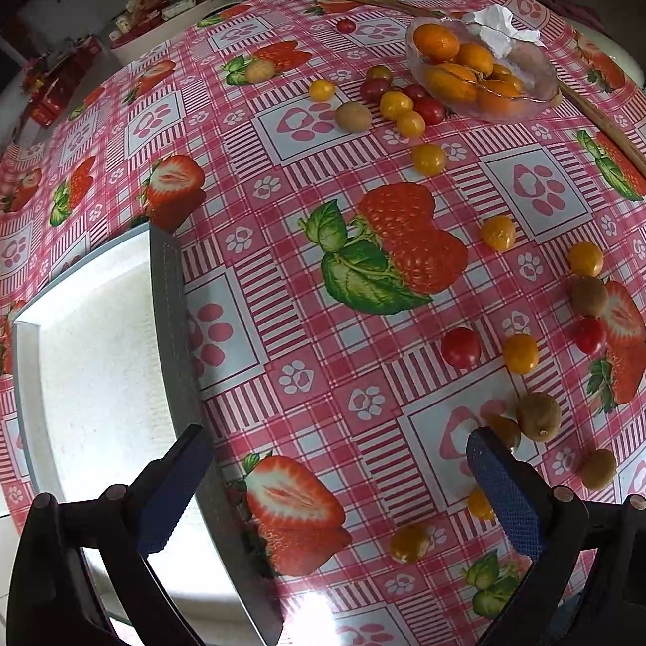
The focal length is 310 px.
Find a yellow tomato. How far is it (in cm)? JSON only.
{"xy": [521, 355], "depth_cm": 14.1}
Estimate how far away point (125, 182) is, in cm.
20.5
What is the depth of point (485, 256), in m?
0.165
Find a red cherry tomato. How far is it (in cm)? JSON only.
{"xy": [460, 348], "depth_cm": 14.7}
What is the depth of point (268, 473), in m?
0.165
